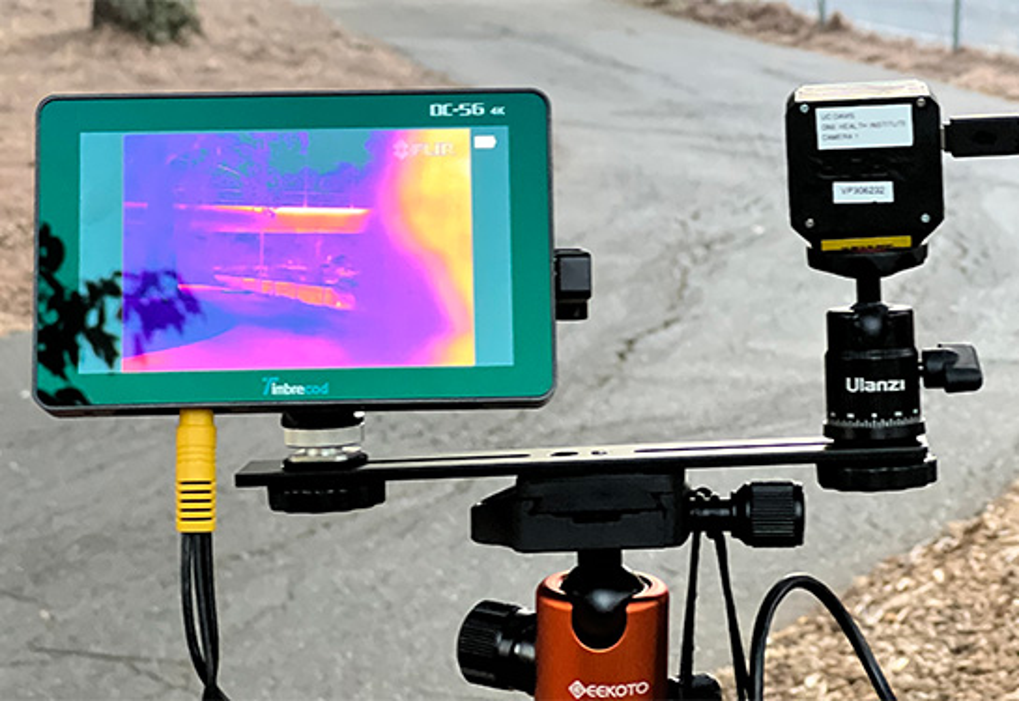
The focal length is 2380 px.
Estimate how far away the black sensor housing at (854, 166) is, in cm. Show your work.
Opposite edges: (864, 83), (864, 251)
Real span ≈ 4.7 cm
Span in the image = 251 − 83 = 168 px
Depth = focal length × real span ÷ span in the image = 2380 × 4.7 ÷ 168 = 66.6 cm
